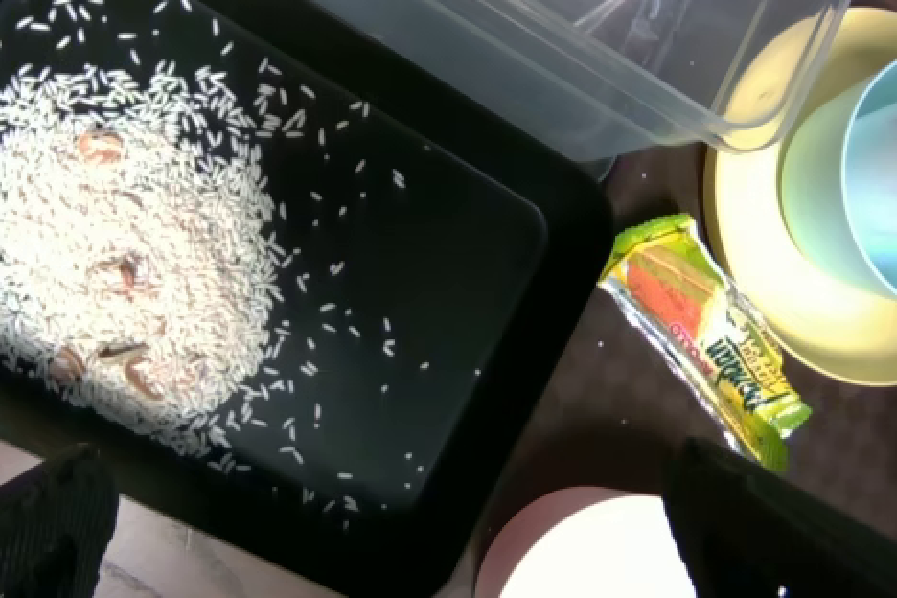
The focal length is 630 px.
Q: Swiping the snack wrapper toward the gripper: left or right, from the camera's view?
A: left
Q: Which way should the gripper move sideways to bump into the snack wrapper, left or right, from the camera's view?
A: right
